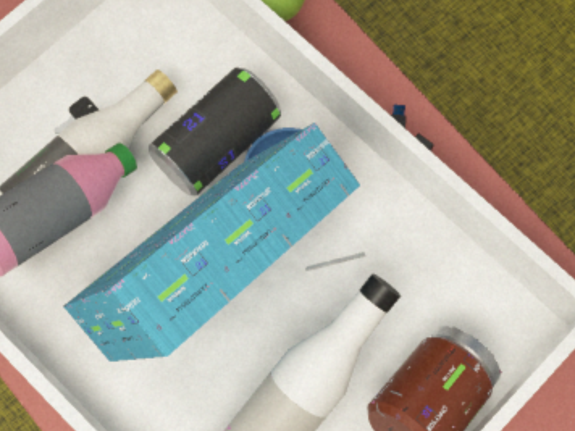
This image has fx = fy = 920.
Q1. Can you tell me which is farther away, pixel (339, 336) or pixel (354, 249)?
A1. pixel (354, 249)

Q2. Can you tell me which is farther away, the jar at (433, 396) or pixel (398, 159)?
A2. pixel (398, 159)

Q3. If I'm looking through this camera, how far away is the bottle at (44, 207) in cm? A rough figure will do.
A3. 80

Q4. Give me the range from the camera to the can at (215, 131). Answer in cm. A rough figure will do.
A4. 88

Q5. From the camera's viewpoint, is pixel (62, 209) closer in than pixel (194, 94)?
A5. Yes

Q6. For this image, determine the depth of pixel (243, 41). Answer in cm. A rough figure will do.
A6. 98

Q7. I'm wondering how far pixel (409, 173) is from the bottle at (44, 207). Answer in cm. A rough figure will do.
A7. 35

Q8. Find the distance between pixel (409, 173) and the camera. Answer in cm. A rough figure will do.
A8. 90

